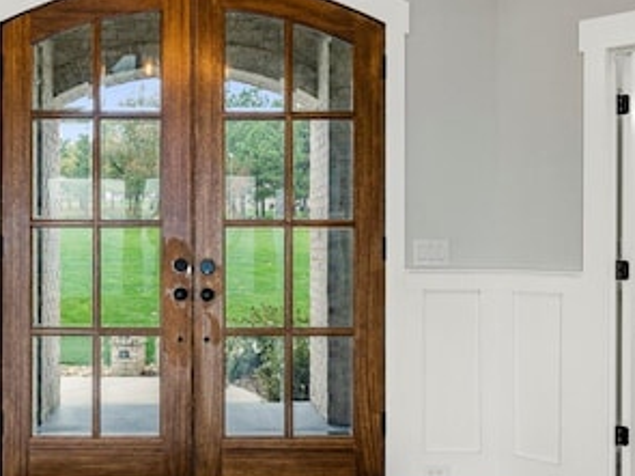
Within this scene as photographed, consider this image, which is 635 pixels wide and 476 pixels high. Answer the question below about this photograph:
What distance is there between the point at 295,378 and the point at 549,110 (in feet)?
5.72

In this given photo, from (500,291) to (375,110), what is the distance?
1.06 metres

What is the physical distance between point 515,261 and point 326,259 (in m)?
0.90

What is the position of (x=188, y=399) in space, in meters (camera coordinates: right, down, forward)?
(-0.63, 0.79, 4.10)

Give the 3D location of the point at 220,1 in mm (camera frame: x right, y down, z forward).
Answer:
(-475, -1154, 4106)

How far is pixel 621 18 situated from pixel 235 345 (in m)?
2.29

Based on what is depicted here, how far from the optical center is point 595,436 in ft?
13.2

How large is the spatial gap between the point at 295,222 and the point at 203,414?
104cm

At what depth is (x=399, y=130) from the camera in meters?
4.20

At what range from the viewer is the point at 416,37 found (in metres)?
4.22

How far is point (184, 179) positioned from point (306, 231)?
25.7 inches

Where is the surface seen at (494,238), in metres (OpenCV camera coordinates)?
(0.84, 0.00, 4.28)

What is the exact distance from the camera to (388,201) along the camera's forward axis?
421 centimetres

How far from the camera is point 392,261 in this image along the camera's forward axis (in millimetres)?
4213

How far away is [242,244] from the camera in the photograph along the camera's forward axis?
4.16m

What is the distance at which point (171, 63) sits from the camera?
407 cm

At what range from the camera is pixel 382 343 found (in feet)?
13.9

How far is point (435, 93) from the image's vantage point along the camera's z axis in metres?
4.24
